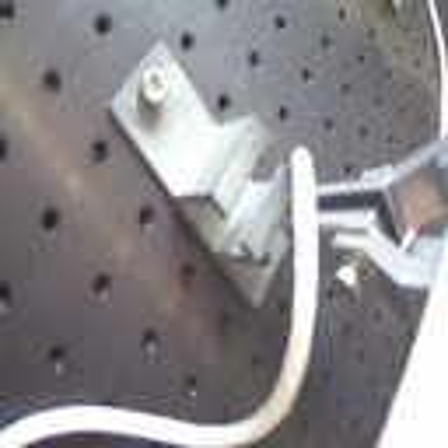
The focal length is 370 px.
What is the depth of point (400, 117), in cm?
23.9
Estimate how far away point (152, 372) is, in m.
0.131
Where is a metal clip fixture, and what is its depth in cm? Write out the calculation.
Position in the image: (204, 166)
Endpoints: (176, 198), (263, 134)
Apparent span = sqrt((263 - 176)^2 + (198 - 134)^2) = 108 px
Actual span: about 3.5 cm
Depth = focal length * actual span / apparent span = 370 * 3.5 / 108 = 12.0 cm
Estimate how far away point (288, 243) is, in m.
0.173
